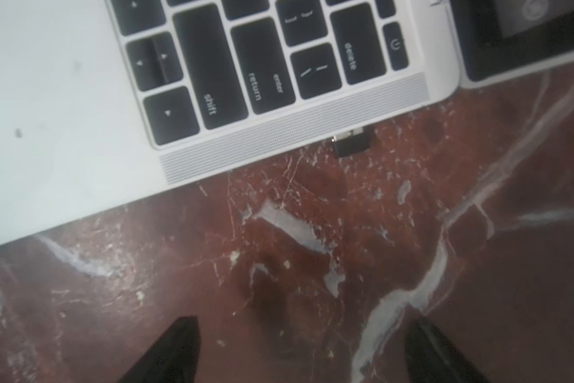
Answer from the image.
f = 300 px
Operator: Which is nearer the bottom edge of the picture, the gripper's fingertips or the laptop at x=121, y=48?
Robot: The gripper's fingertips are closer to the bottom edge than the laptop at x=121, y=48.
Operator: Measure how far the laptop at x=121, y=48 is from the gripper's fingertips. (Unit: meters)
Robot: 0.111 m in a straight line.
